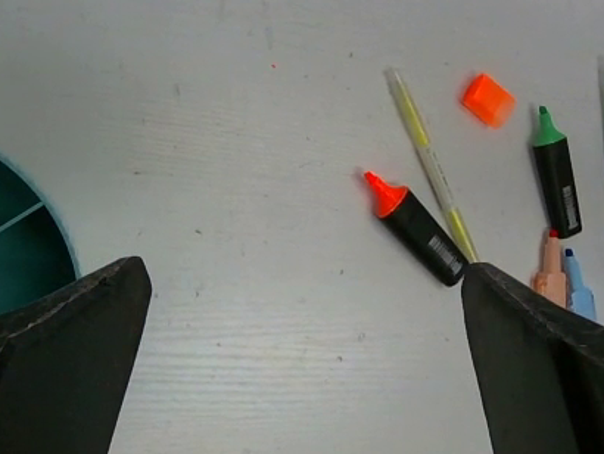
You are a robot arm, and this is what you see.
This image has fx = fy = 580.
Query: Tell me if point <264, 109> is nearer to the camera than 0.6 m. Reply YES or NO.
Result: YES
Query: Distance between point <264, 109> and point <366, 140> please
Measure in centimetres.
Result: That's roughly 7.0 cm.
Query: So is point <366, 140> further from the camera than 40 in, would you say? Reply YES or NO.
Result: NO
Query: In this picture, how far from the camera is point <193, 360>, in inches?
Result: The camera is 13.4 in from point <193, 360>.
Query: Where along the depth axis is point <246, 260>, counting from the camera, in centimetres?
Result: Maybe 34.8 cm.
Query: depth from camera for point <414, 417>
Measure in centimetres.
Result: Somewhere near 39.5 cm.
